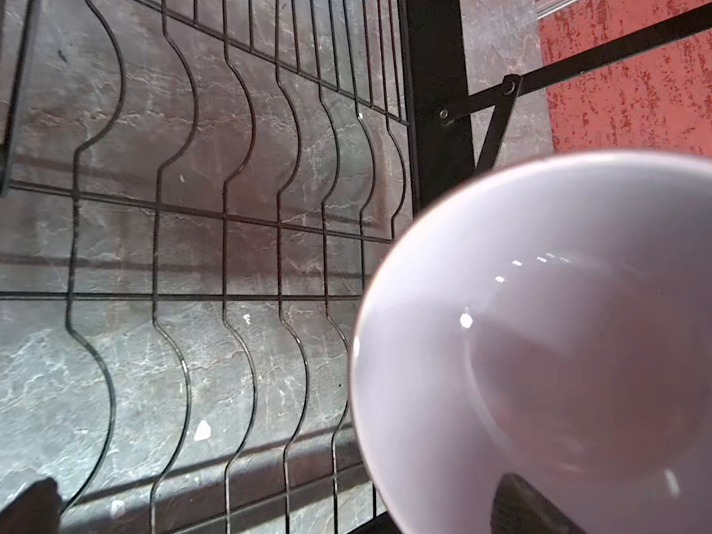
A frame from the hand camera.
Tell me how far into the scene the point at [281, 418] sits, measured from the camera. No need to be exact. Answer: 251 mm
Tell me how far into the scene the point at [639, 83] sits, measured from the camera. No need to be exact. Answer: 703 mm
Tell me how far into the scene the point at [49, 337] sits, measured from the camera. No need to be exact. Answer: 160 mm
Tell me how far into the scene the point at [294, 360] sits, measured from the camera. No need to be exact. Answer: 263 mm
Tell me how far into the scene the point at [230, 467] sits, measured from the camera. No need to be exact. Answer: 222 mm
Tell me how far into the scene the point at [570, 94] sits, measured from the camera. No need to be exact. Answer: 755 mm
